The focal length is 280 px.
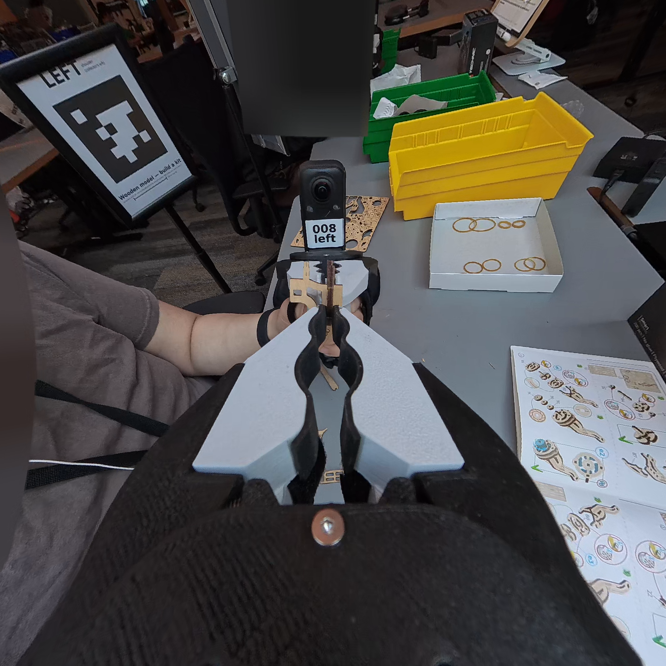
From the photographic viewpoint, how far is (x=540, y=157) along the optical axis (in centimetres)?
44.4

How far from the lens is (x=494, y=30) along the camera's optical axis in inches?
32.12

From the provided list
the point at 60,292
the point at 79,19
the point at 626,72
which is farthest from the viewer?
the point at 79,19

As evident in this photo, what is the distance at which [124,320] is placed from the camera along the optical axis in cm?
34.0

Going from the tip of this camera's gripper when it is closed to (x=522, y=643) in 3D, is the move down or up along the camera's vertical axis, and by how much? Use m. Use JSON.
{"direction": "down", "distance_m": 0.056}

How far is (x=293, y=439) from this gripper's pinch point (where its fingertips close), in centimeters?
9.3

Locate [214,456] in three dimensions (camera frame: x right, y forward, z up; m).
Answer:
(-0.028, 0.066, -0.029)

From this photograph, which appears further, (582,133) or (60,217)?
(60,217)

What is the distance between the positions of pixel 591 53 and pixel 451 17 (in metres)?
2.553

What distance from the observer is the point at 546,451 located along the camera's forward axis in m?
0.277

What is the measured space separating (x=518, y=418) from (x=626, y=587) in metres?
0.140

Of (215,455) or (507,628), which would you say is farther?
(215,455)

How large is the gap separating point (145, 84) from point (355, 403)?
0.892 metres

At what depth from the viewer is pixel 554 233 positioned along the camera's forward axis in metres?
0.459

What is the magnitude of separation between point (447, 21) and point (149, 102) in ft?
4.736

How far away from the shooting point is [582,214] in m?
0.470

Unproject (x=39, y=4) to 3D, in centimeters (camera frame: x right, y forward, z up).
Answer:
(-338.4, 322.4, 379.2)

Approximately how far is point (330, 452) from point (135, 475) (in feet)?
0.972

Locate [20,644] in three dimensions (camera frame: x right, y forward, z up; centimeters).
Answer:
(-21.5, 19.2, -21.4)

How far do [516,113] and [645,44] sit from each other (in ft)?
9.350

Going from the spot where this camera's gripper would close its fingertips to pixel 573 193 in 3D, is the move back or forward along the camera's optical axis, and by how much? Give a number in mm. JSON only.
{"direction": "forward", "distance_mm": 353}

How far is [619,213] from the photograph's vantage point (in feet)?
1.486

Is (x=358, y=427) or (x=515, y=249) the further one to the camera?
(x=515, y=249)

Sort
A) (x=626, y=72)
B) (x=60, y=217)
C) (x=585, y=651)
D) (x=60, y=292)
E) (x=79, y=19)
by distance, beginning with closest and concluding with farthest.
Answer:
(x=585, y=651) < (x=60, y=292) < (x=626, y=72) < (x=60, y=217) < (x=79, y=19)

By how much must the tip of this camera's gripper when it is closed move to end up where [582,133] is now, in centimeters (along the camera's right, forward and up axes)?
(38.6, 27.7, 29.4)

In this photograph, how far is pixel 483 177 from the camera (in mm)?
477

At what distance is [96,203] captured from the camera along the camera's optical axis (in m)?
2.230
